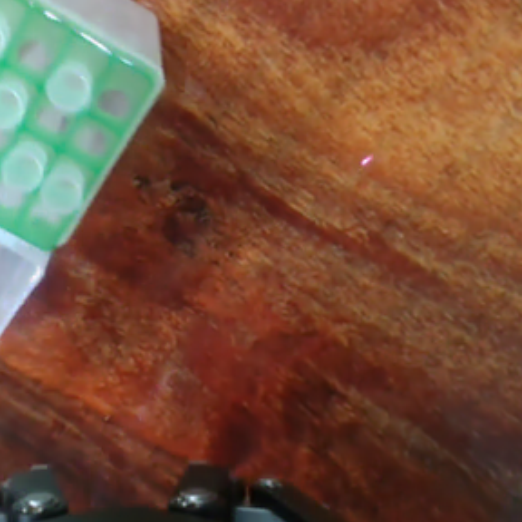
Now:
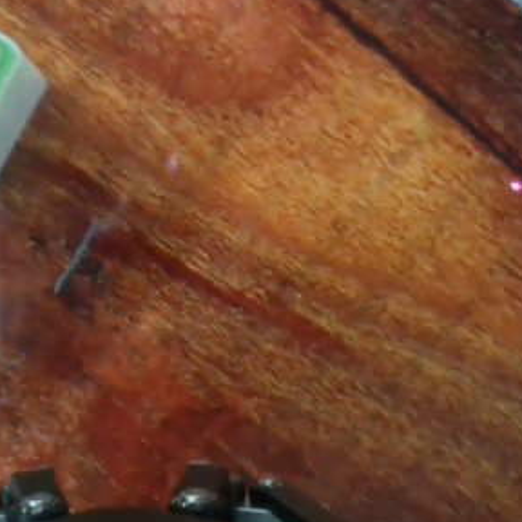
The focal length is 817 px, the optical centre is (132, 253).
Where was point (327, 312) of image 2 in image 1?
[426, 250]
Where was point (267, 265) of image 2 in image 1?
[371, 206]
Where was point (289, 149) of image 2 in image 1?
[410, 93]
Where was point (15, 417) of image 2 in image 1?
[117, 336]
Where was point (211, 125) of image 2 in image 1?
[329, 68]
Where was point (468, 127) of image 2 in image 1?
out of view
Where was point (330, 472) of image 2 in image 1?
[410, 386]
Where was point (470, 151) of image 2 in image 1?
out of view
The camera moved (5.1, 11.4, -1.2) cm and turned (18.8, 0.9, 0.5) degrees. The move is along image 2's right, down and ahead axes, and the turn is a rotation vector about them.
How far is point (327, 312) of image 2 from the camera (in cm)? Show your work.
Match in image 1: (426, 250)
Lens distortion: small
With the camera's turn undone = (426, 250) rotated by (-18.8, -0.9, -0.5) degrees = (428, 524)
Parallax in y = 524 − 312 = 212 px
Pixels from centre = 524 − 253 = 271 px
Depth = (focal length × move down − pixels from centre × move ahead) ÷ parallax = (817 × 11.4 − 271 × (-1.2)) ÷ 212 = (9313.8 − (-325.2)) ÷ 212 = 9639 ÷ 212 = 45.5 cm
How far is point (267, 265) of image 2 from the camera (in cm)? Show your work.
Match in image 1: (371, 206)
Lens distortion: small
With the camera's turn undone = (371, 206) rotated by (-18.8, -0.9, -0.5) degrees = (366, 477)
Parallax in y = 477 − 265 = 212 px
Pixels from centre = 477 − 253 = 224 px
Depth = (focal length × move down − pixels from centre × move ahead) ÷ parallax = (817 × 11.4 − 224 × (-1.2)) ÷ 212 = (9313.8 − (-268.8)) ÷ 212 = 9582.6 ÷ 212 = 45.2 cm
